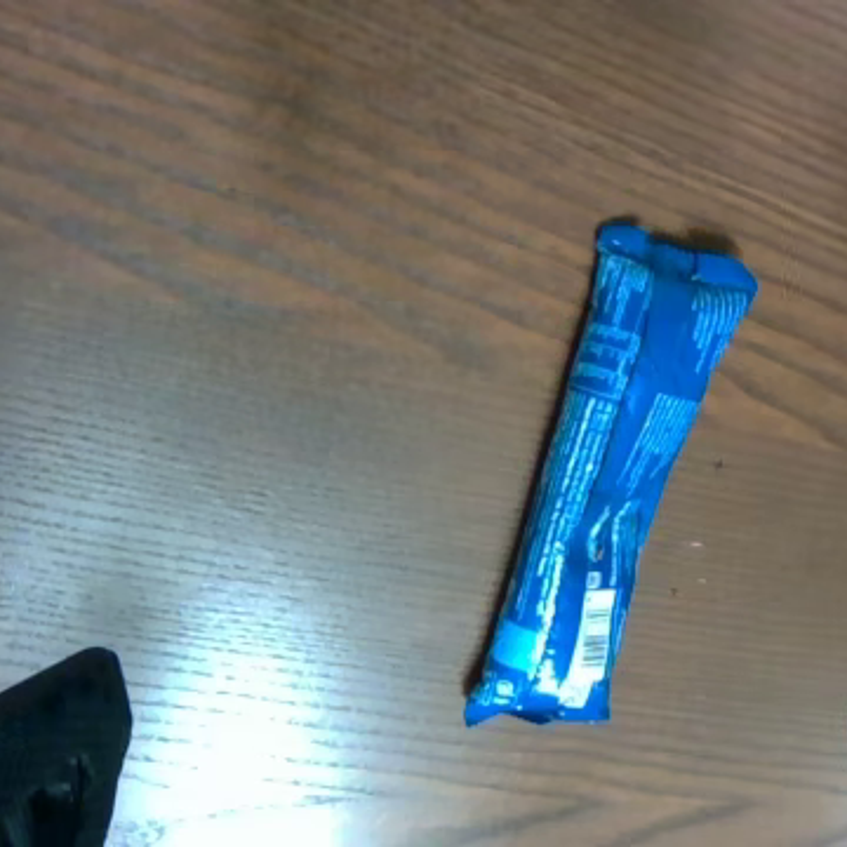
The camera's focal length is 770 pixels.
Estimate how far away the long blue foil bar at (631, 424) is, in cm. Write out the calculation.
True span ~ 18.8 cm
Endpoints: (549, 721), (681, 247)
Apparent span = sqrt((681 - 549)**2 + (721 - 247)**2) = 492 px
Distance from the camera = focal length * true span / apparent span = 770 * 18.8 / 492 = 29.4 cm
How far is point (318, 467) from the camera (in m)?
0.276
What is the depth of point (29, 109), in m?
0.227
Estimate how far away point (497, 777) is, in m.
0.328
